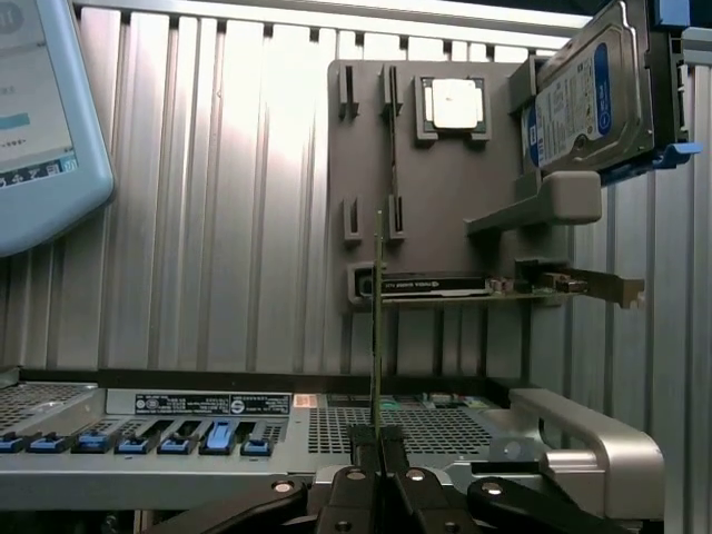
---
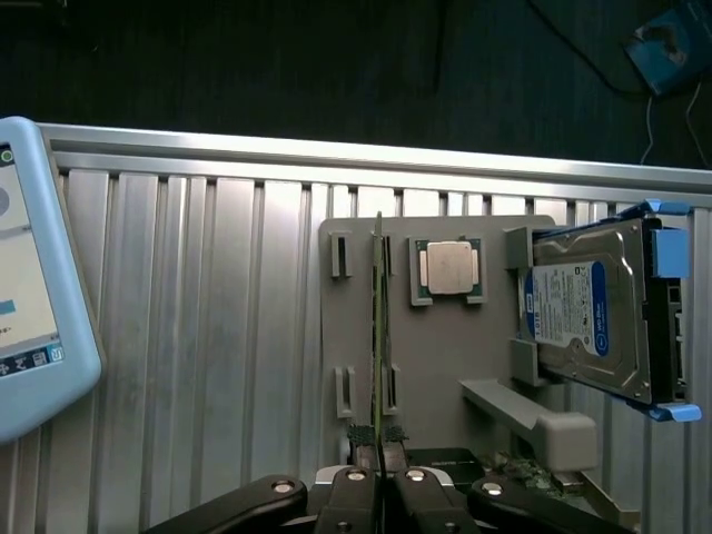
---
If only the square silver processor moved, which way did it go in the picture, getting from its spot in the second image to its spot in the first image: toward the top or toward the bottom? toward the top
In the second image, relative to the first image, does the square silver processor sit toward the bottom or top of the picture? bottom
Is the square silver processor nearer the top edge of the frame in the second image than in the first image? no
